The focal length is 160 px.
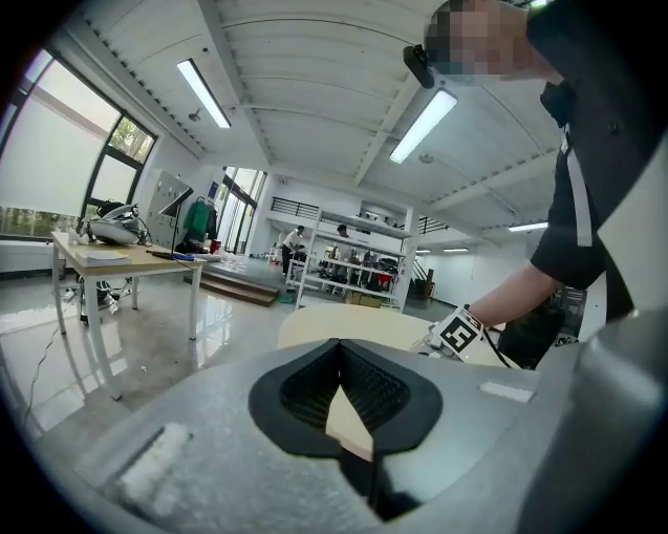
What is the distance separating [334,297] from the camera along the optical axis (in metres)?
3.295

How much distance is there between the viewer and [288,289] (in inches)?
121.97

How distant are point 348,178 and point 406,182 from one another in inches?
47.02

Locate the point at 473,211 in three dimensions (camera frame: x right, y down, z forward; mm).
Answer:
(3200, -1254, 2795)

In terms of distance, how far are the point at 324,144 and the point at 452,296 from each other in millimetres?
5531

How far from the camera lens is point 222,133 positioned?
2.044m

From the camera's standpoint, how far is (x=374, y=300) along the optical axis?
2771 millimetres

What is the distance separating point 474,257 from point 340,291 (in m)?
4.306

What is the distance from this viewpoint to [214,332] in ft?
4.626

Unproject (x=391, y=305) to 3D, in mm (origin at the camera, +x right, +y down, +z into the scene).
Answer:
(1075, 731, 2816)

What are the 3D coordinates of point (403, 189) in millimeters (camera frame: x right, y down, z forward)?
(1509, -1689, 3062)

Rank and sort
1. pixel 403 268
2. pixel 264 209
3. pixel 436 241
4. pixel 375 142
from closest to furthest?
pixel 375 142 → pixel 403 268 → pixel 436 241 → pixel 264 209

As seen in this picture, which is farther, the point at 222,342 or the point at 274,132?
the point at 274,132

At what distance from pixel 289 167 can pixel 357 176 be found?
143.7 centimetres

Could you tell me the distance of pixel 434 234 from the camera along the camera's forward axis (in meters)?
4.589

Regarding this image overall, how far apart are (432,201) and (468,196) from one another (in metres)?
0.994

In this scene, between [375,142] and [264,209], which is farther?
[264,209]

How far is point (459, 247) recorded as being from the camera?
4.329 m

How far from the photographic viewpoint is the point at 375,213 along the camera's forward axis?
503.4 cm

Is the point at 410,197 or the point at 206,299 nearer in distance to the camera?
the point at 206,299

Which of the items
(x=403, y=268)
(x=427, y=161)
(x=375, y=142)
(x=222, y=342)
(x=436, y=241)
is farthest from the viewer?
(x=436, y=241)

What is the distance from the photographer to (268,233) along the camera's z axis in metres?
5.747

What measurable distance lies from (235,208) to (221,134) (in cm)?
292.3
